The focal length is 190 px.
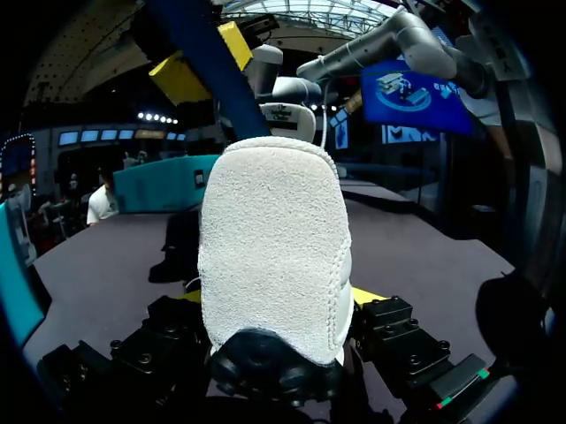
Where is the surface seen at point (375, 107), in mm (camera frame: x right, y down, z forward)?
(794, -921, 1238)

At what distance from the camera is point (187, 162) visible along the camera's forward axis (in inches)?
17.23

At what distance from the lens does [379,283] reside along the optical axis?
0.538 feet

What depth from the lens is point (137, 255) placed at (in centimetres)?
21.9

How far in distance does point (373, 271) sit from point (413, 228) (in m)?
0.179

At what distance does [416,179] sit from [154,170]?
2640mm

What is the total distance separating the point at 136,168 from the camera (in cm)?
39.8

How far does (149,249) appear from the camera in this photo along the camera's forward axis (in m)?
0.241

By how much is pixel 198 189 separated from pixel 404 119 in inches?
61.92

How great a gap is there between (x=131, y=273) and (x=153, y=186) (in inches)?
12.58

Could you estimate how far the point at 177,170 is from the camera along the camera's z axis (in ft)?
1.318

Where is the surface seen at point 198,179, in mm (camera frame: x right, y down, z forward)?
(-241, -107, 502)

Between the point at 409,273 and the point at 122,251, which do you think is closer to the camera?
the point at 409,273

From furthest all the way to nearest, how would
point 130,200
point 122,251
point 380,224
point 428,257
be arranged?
point 130,200 > point 380,224 > point 122,251 > point 428,257

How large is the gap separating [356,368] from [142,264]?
26.6 centimetres

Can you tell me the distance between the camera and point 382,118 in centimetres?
123.5

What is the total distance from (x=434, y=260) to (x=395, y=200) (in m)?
0.341

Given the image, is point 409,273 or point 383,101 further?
point 383,101

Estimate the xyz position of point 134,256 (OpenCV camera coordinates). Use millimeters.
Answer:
(-223, 61, 216)

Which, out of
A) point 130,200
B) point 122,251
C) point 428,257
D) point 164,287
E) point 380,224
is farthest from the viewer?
point 130,200

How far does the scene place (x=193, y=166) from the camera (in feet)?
1.536

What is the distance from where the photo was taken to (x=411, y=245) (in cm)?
22.8

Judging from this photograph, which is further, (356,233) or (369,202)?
(369,202)
